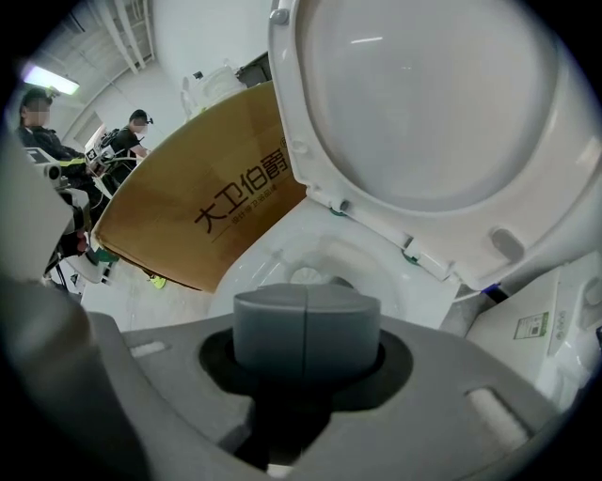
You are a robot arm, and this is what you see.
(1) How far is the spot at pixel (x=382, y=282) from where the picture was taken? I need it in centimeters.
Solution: About 26.1 cm.
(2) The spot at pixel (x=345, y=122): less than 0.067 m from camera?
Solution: Nope.
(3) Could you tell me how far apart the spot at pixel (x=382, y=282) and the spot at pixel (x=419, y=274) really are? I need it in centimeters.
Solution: About 8.6 cm.
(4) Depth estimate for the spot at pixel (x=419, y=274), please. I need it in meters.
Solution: About 0.186 m.
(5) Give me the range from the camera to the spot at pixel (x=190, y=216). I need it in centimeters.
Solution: About 33.9 cm.
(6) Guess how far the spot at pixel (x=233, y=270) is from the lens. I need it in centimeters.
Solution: About 29.1 cm.
